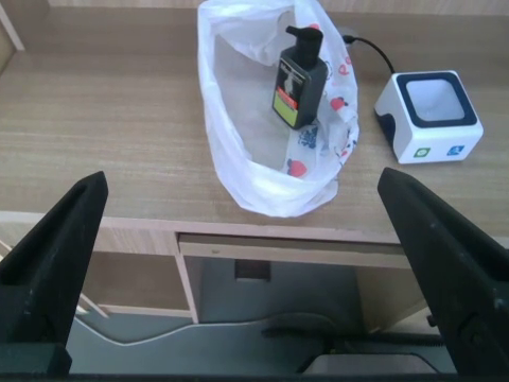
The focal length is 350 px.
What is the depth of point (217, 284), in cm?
107.7
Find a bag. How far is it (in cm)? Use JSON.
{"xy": [268, 187], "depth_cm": 34.9}
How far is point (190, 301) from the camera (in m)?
0.824
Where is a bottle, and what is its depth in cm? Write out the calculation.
Location: (301, 70)
Edge pixels: (293, 127), (310, 28)
Size in pixels = sqrt((310 - 293)^2 + (127 - 28)^2) = 100 px
Physical size ≈ 12.8 cm
Depth = focal length * physical size / size in pixels = 350 * 12.8 / 100 = 44.8 cm
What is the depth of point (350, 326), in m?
1.013
